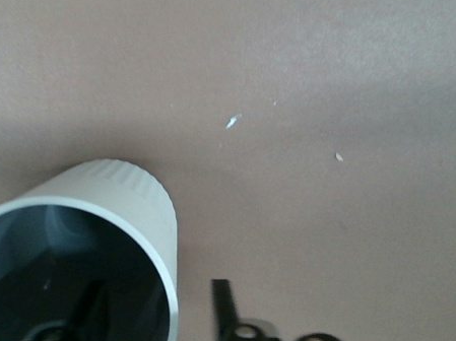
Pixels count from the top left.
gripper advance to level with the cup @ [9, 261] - 0.010 m
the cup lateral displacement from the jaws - left: 0.066 m
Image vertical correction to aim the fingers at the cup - up
